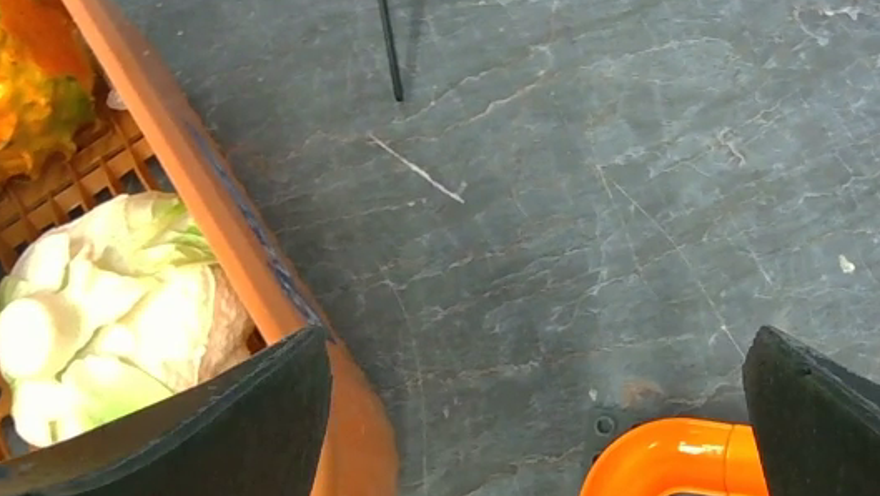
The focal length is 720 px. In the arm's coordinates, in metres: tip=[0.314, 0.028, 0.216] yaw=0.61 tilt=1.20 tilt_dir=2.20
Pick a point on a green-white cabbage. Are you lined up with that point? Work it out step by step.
Green-white cabbage: at (123, 325)
Spot straight below the gripper: (567, 425)
Gap right in the picture: about -0.165 m
Gap up in the picture: about 0.030 m
Picture right, in the arm's axes = (cos(yaw), sin(yaw)) = (cos(0.61), sin(0.61)) = (0.820, 0.573)
Picture up, in the arm's axes = (-sin(yaw), cos(yaw)) = (-0.573, 0.820)
Move = gap right * picture right + gap up * picture up = -0.165 * (0.820, 0.573) + 0.030 * (-0.573, 0.820) = (-0.152, -0.070) m
Target = tip + move = (0.314, 0.028) + (-0.152, -0.070) = (0.162, -0.042) m
Distance to move = sqrt((-0.152)^2 + (-0.070)^2) = 0.167 m
Lined up (within 0.02 m)? 0.167 >= 0.02, so no
